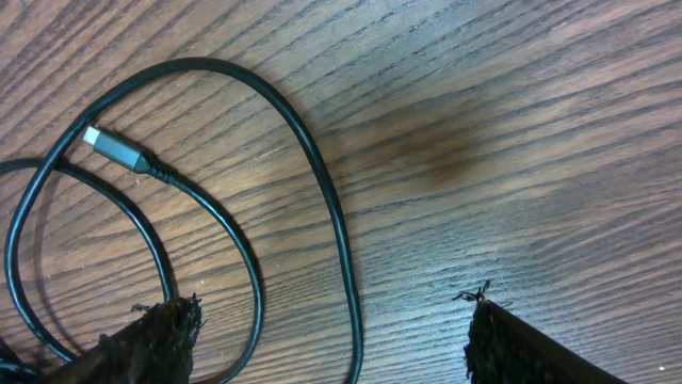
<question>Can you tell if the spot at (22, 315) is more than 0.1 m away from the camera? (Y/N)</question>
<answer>Y.</answer>
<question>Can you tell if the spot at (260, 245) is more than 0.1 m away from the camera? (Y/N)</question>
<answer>Y.</answer>
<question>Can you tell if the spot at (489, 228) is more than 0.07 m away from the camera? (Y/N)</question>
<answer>Y.</answer>
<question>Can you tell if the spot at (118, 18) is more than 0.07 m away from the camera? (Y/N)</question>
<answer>Y.</answer>
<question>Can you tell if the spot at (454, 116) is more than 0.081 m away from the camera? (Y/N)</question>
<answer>Y.</answer>
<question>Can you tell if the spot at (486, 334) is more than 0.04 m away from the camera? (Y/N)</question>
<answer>Y.</answer>
